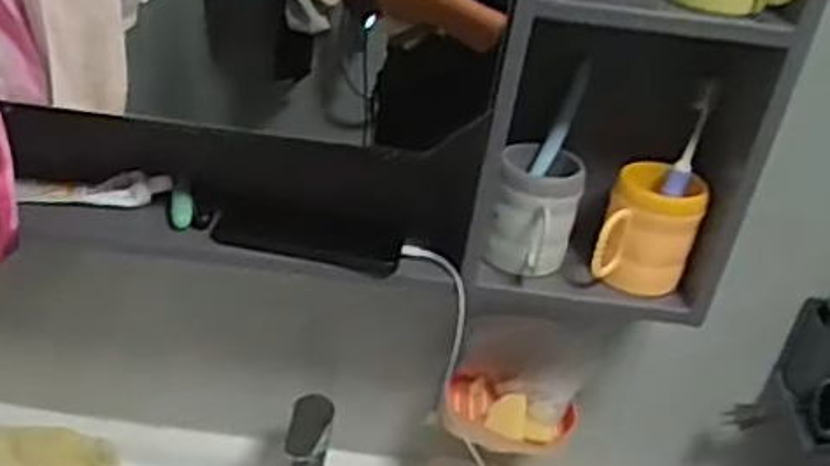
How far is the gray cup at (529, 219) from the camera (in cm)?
85.6
